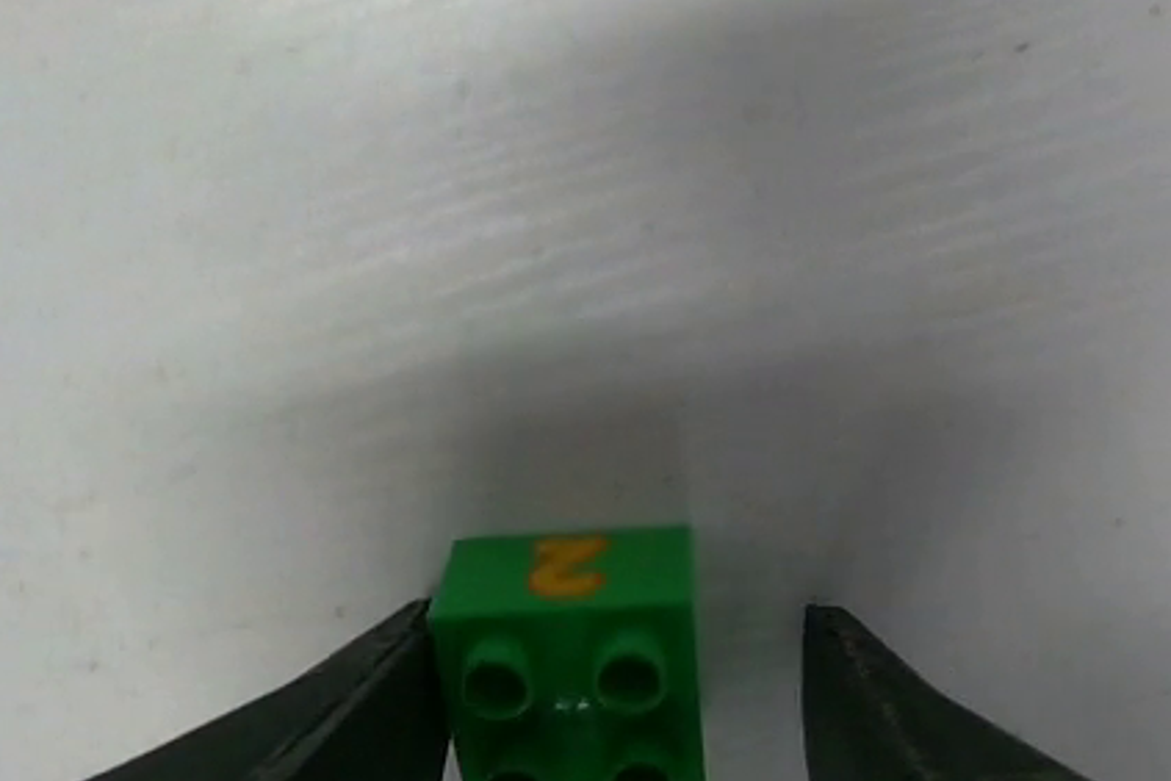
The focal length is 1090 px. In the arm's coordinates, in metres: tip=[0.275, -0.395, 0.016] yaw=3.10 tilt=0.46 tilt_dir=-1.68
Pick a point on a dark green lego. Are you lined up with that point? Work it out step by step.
Dark green lego: pixel (563, 632)
Where the gripper would land: (623, 628)
Error right in the picture ≈ -0.006 m
Error up in the picture ≈ 0.011 m
Picture right, in the arm's axes = (cos(yaw), sin(yaw)) = (cos(3.10), sin(3.10)) = (-0.999, 0.042)
Picture up, in the arm's axes = (-sin(yaw), cos(yaw)) = (-0.042, -0.999)
Move = error right · picture right + error up · picture up = -0.006 · (-0.999, 0.042) + 0.011 · (-0.042, -0.999) = (0.006, -0.011) m
New position = tip + move = (0.275, -0.395) + (0.006, -0.011) = (0.281, -0.406) m
Distance to move = √(0.006² + (-0.011)²) = 0.013 m
Lined up (within 0.02 m)? 0.013 < 0.02, so yes
